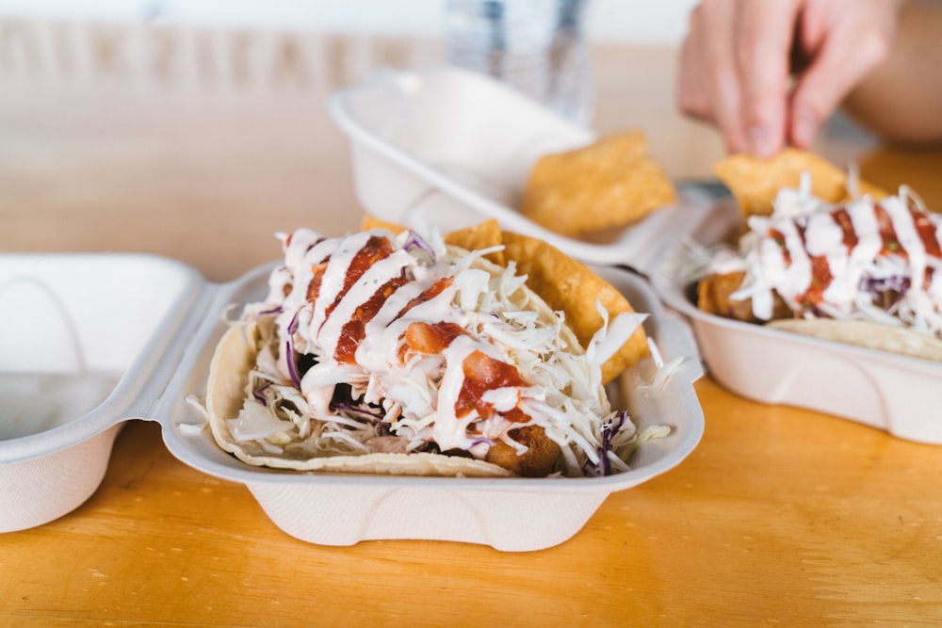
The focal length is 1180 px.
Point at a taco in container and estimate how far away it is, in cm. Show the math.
Pixel: (417, 367)
Endpoints: (218, 348), (636, 360)
Size in pixels = √((636 - 218)² + (360 - 348)²) = 418 px
True size ≈ 11.7 cm
Distance = focal length × true size / size in pixels = 1180 × 11.7 / 418 = 33.0 cm
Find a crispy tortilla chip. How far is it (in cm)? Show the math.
Pixel: (785, 173)
Endpoints: (713, 171), (886, 194)
Size in pixels = √((886 - 713)² + (194 - 171)²) = 175 px
True size ≈ 6.4 cm
Distance = focal length × true size / size in pixels = 1180 × 6.4 / 175 = 43.2 cm
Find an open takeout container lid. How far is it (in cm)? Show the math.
Pixel: (470, 156)
Endpoints: (332, 103), (671, 235)
Size in pixels = √((671 - 332)² + (235 - 103)²) = 364 px
True size ≈ 15.6 cm
Distance = focal length × true size / size in pixels = 1180 × 15.6 / 364 = 50.6 cm
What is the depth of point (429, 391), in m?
0.32
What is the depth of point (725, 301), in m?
0.38
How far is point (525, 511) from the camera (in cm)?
31.3
